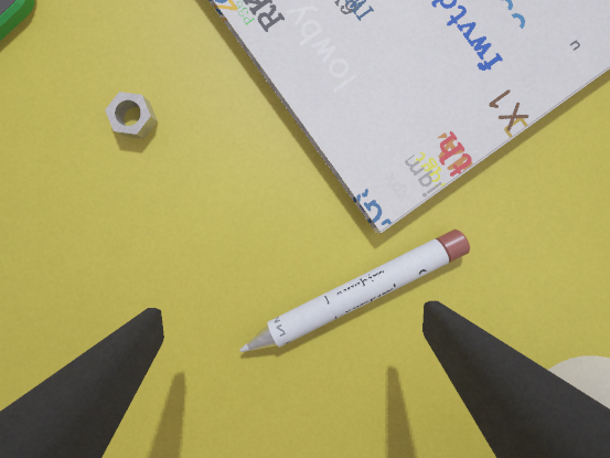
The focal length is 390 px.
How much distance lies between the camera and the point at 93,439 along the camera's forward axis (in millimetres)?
76

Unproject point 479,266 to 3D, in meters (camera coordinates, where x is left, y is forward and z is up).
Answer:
(-0.072, 0.165, -0.016)

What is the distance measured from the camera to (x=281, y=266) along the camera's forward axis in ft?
0.534

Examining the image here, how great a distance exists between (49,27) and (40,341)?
0.133 metres

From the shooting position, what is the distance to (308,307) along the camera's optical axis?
154 mm

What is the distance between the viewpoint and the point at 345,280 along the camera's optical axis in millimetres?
164

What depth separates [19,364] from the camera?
0.160 meters

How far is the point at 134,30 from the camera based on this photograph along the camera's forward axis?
16.1 centimetres

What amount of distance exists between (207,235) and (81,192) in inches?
2.22

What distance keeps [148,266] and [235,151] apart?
60mm

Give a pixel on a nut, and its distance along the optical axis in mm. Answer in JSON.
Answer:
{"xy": [121, 109], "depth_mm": 157}

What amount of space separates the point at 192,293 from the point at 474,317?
11.8cm

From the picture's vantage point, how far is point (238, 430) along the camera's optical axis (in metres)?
0.163

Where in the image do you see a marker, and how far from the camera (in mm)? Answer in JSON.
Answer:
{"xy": [361, 290], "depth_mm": 153}

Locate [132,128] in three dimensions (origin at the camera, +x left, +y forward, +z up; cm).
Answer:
(6.9, 15.2, 4.0)

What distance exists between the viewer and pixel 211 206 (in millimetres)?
162
